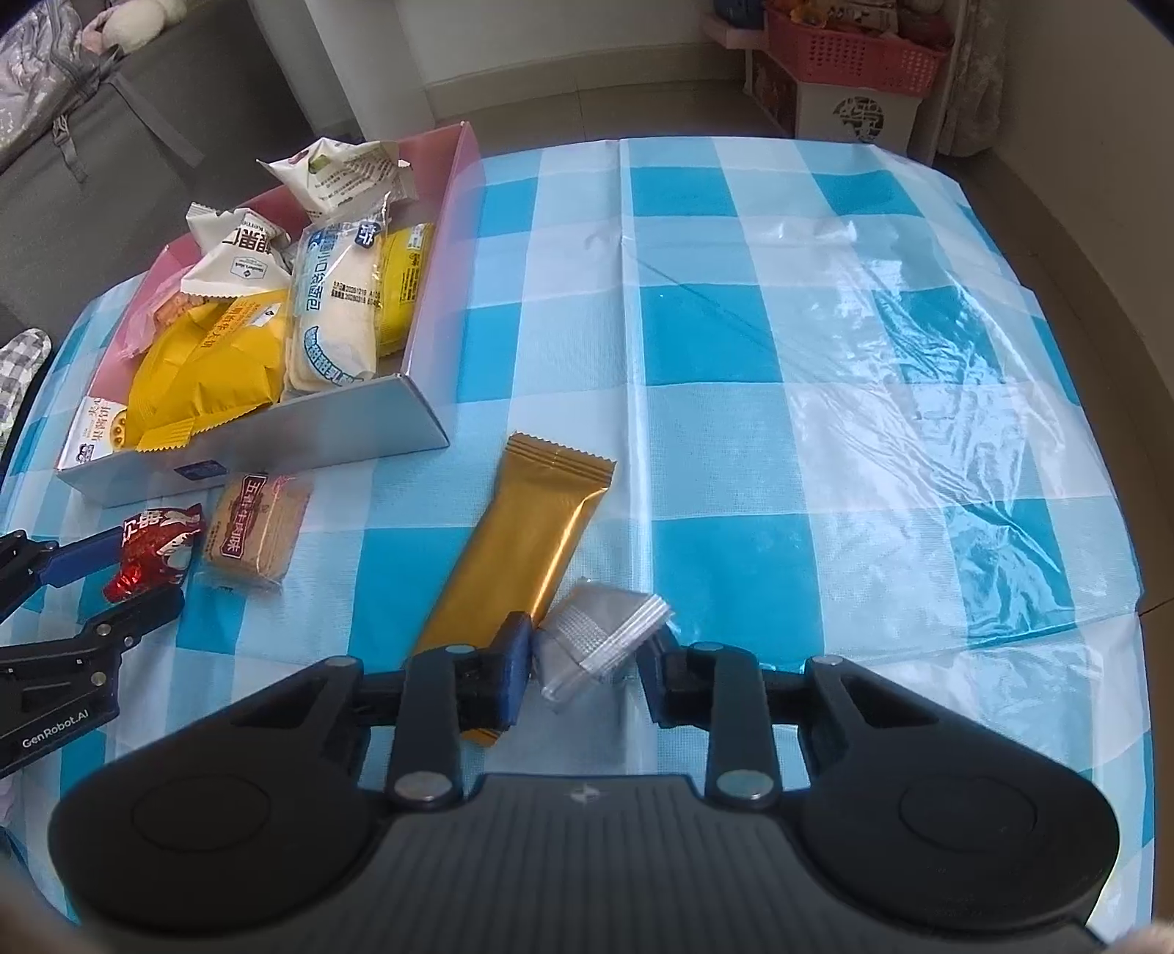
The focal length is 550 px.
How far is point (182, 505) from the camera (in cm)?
23.0
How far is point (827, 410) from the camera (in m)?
0.197
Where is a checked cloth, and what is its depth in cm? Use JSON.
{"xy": [734, 353], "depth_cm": 21.3}
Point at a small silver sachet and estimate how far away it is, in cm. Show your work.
Pixel: (599, 635)
Opposite edges: (539, 682), (633, 591)
Apparent size = sqrt((633 - 539)^2 + (682 - 591)^2) = 131 px
Real size: about 3.3 cm
Distance = focal length * real size / apparent size = 550 * 3.3 / 131 = 13.9 cm
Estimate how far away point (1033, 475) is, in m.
0.169
